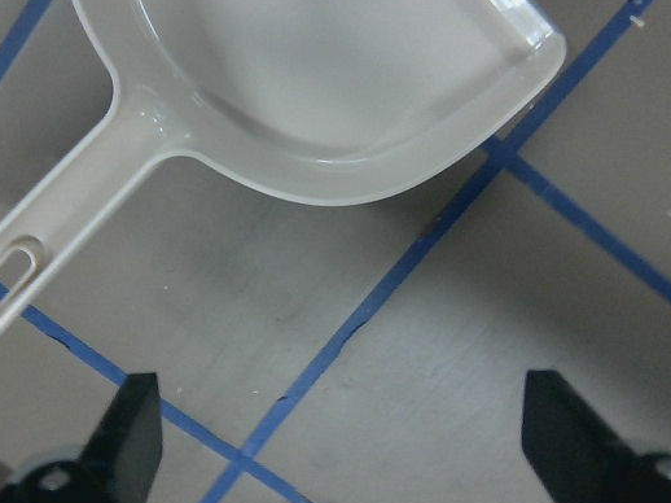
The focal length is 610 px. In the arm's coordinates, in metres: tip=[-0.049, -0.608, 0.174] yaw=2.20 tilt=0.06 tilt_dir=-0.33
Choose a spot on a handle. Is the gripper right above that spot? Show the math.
Handle: at (96, 176)
Spot straight below the gripper: (341, 223)
Error right in the picture ≈ -0.105 m
Error up in the picture ≈ 0.037 m
Picture right, in the arm's axes = (cos(yaw), sin(yaw)) = (cos(2.20), sin(2.20)) = (-0.589, 0.808)
Picture up, in the arm's axes = (-sin(yaw), cos(yaw)) = (-0.808, -0.589)
Move = error right × picture right + error up × picture up = -0.105 × (-0.589, 0.808) + 0.037 × (-0.808, -0.589) = (0.032, -0.107) m
Target = tip + move = (-0.049, -0.608) + (0.032, -0.107) = (-0.017, -0.715) m
Length of the move = √(0.032² + (-0.107)²) = 0.112 m
Lined up (within 0.02 m)? 0.112 ≥ 0.02, so no
